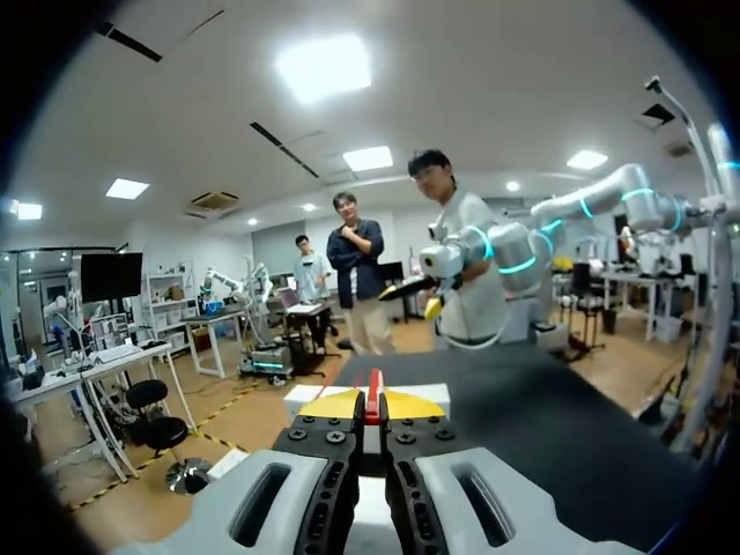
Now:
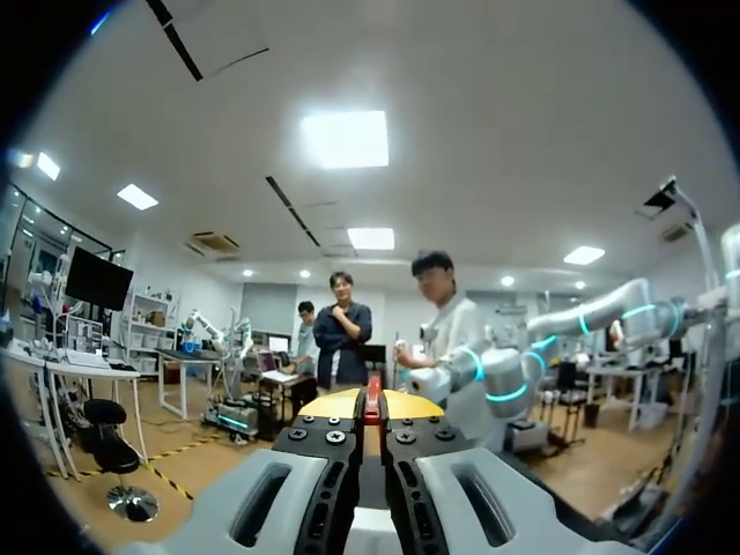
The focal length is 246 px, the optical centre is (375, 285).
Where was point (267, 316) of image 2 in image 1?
[281, 256]
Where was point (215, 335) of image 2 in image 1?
[235, 286]
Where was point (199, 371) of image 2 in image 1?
[227, 330]
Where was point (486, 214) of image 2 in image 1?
[479, 120]
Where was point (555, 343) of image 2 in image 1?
[561, 228]
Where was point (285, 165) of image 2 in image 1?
[265, 108]
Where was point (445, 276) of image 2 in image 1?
[444, 174]
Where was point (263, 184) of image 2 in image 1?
[248, 131]
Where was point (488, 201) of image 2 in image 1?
[480, 107]
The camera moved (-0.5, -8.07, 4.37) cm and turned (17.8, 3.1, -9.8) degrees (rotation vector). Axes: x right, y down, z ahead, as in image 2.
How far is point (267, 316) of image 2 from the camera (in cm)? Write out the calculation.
In image 1: (281, 256)
Lens distortion: too large to triangulate
Depth ≈ 547.4 cm
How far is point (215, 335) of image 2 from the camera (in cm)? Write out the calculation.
In image 1: (235, 286)
Lens distortion: too large to triangulate
Depth ≈ 226.9 cm
